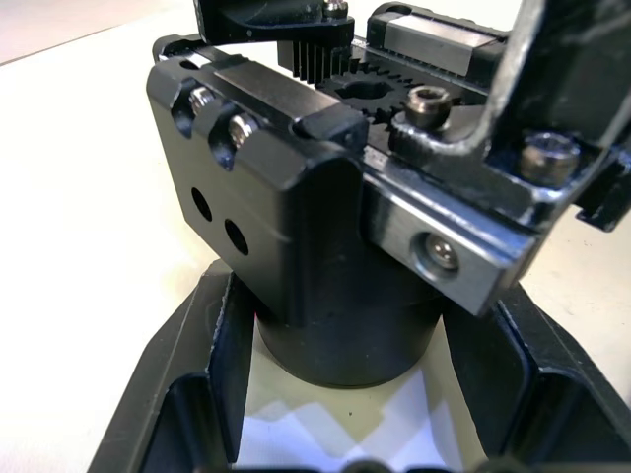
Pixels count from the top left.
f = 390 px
What's the as-the-crow-flies distance from the surface at (175, 331) to the surface at (514, 312)? Measure in mm.
about 58 mm
What's the distance to the surface at (89, 351) from the camera position? Measure in mm.
about 98 mm
Camera distance of the surface at (245, 98)? Measure in mm.
about 59 mm
